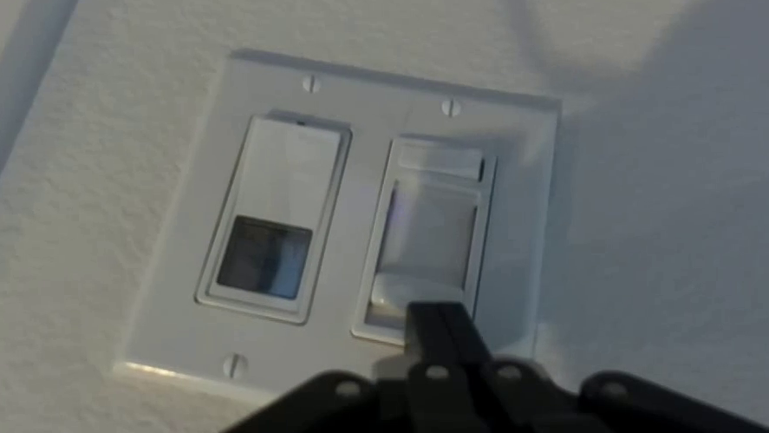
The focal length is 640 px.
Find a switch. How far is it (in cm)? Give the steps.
Pixel: (435, 194)
Edge pixels: (372, 233), (481, 254)
Apparent size = √((481 - 372)² + (254 - 233)²) = 111 px
Actual size ≈ 3.2 cm
Depth = focal length × actual size / apparent size = 640 × 3.2 / 111 = 18.5 cm
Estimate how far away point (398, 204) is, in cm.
19.1
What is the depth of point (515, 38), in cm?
22.1
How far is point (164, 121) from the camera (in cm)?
21.1
